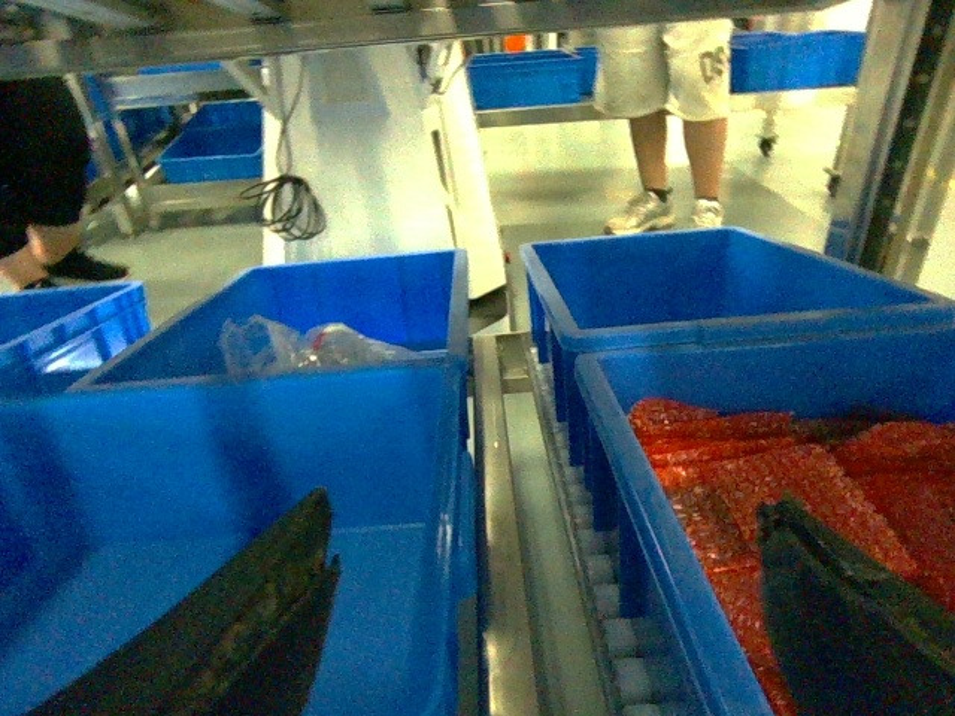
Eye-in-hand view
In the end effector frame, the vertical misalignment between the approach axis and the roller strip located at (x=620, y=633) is 327 mm down.
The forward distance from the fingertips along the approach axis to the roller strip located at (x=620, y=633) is 213 mm.
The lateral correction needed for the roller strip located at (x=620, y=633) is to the right.
